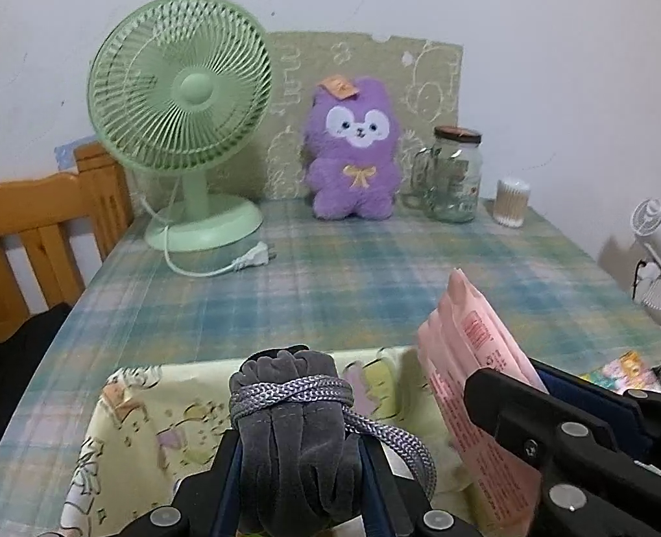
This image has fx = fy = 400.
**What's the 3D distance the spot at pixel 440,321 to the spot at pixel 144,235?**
approx. 511 millimetres

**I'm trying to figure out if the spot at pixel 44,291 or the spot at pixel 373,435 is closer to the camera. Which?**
the spot at pixel 373,435

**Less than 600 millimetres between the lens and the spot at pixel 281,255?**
yes

